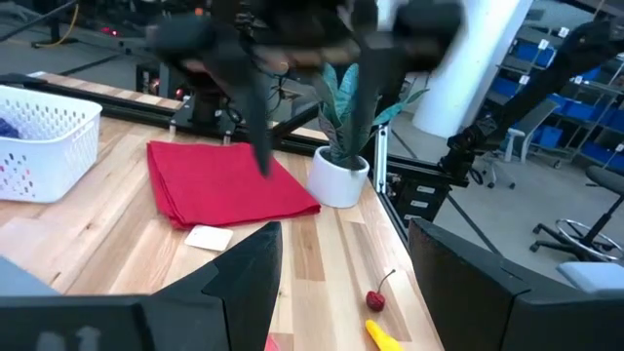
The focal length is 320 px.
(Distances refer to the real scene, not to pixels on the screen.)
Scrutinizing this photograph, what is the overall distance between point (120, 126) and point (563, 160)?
6.272m

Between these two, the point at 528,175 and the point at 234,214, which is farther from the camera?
the point at 528,175

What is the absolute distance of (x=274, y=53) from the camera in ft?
0.678

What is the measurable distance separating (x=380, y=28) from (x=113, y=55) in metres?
4.798

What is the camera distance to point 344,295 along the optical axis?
1.215 feet

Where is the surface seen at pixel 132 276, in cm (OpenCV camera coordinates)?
(-18.6, 9.9, 31.7)

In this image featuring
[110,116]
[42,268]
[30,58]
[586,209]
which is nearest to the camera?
[42,268]

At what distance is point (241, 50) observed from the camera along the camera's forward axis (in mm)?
190

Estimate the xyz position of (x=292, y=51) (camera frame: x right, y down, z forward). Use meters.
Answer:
(-0.015, -0.083, 0.206)

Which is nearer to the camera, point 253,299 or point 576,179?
point 253,299

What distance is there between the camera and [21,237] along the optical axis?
322 millimetres

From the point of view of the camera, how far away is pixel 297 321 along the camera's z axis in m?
0.322

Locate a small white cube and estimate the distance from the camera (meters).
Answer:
(208,237), 0.390 meters

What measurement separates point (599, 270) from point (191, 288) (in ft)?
3.401

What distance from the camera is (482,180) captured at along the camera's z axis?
11.697 feet

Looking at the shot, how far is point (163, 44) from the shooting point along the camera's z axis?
0.618 ft

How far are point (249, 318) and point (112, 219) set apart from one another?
1.258ft

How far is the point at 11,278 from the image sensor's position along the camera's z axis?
28.0 centimetres
